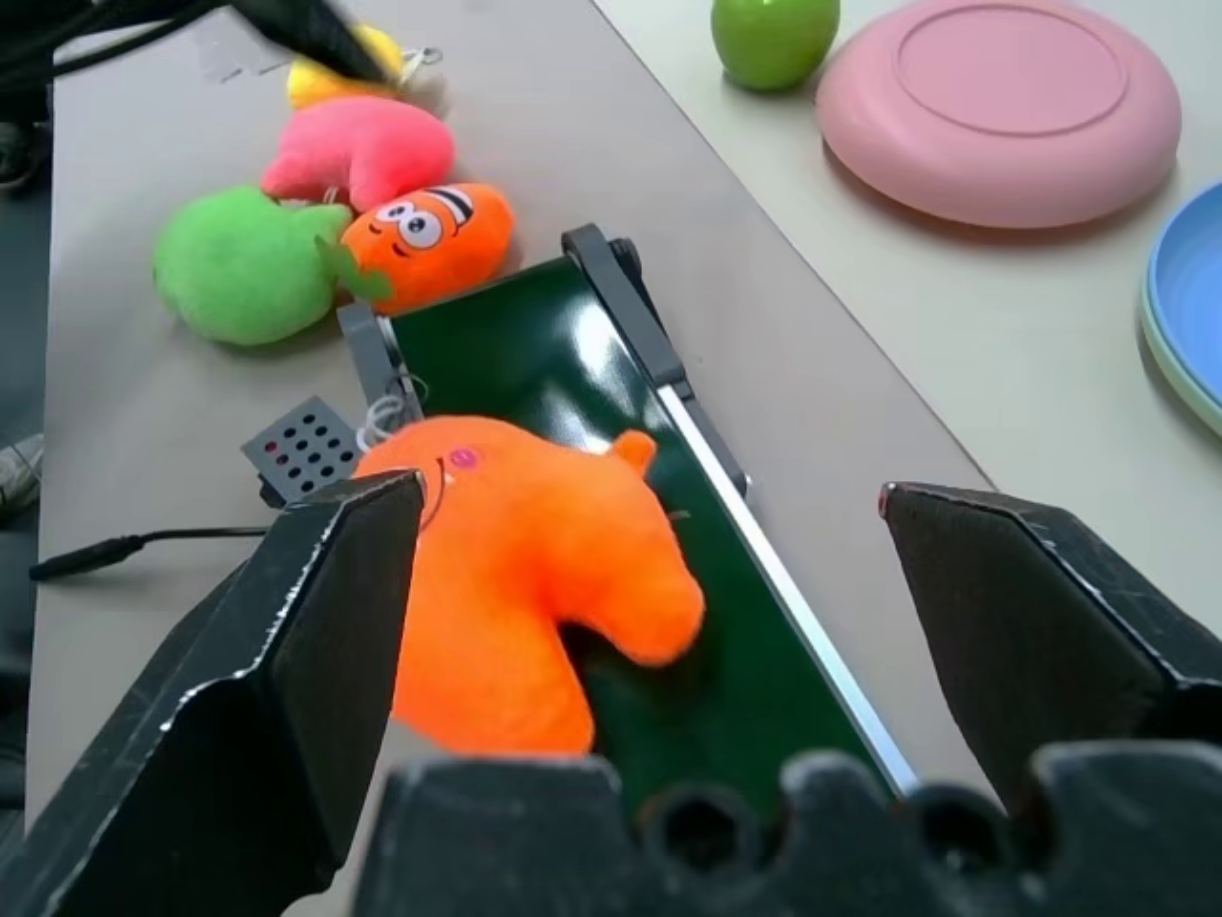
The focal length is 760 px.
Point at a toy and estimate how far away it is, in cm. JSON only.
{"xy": [239, 268], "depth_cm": 35.0}
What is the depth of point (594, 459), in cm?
21.4
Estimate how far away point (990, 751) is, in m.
0.082
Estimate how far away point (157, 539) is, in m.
0.293
